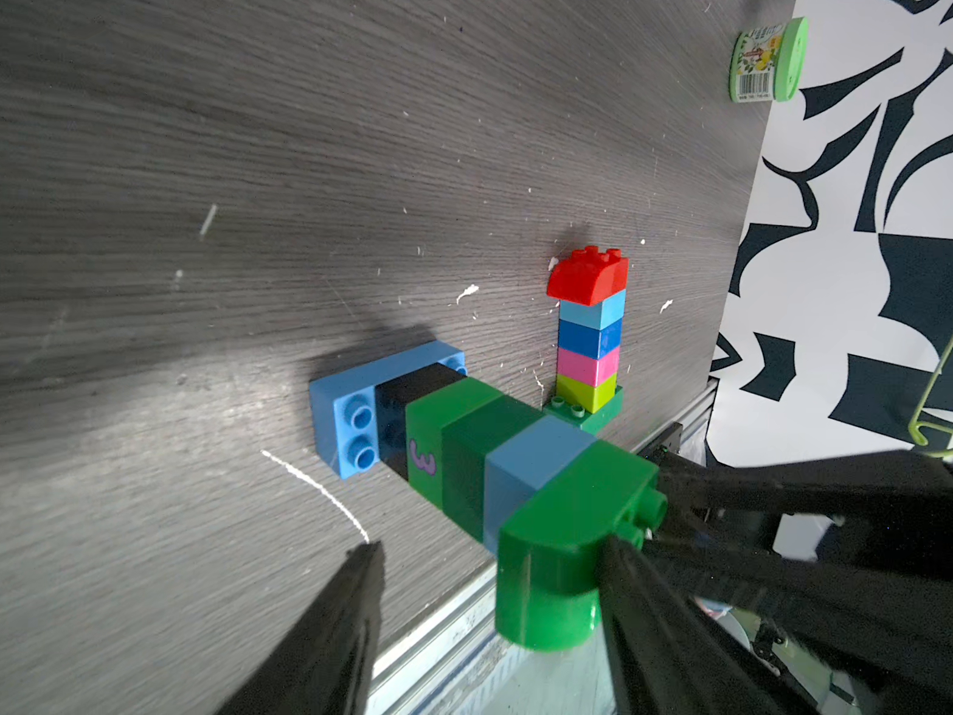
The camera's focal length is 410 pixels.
gripper pushed 1.4 centimetres where it points... still short of the green brick near (473,437)? Answer yes or no. Yes.
Check whether the light blue brick near (599,315) sits less than 40 centimetres away from the jaw tips. Answer yes or no. Yes.
Determine the vertical component, in the gripper camera image, of the green brick near (473,437)'s offset from the gripper's pointing line. Answer in cm. Just the number. Use signs: + is up. 0.9
